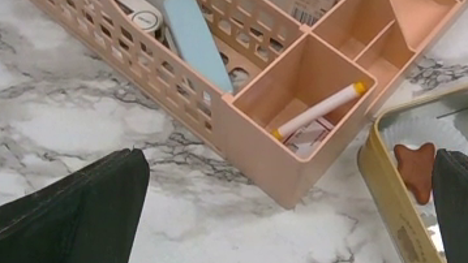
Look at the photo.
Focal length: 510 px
Which half of the photo would a careless crop have to discard to lose the part of the tin at 411,236, left or right?
Answer:
right
Should a rope on the tin at 411,236 be pulled rightwards to centre it in the frame?
Answer:
no
